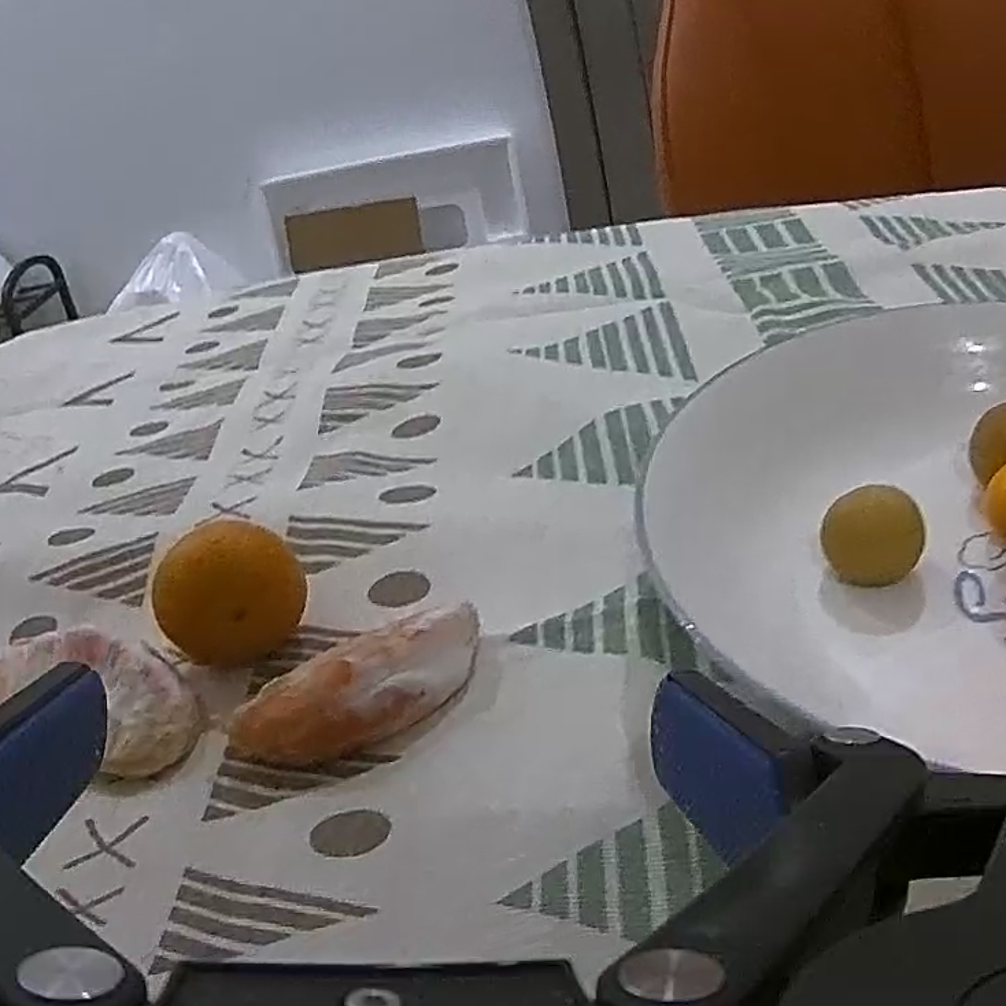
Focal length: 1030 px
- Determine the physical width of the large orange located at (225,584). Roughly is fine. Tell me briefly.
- Something like 4 centimeters.
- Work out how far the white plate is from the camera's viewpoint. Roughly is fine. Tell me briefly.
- I'd estimate 29 centimeters.
